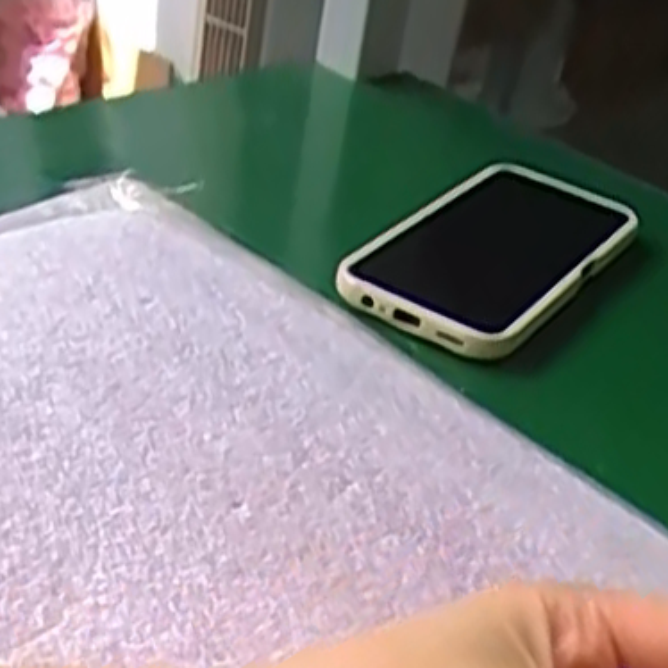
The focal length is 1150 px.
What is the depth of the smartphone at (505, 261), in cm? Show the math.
Edges: (336, 288), (638, 218)
Real size across the view ≈ 14.7 cm
Size in pixels = √((638 - 336)² + (288 - 218)²) = 310 px
Depth = focal length · real size / size in pixels = 1150 · 14.7 / 310 = 54.5 cm
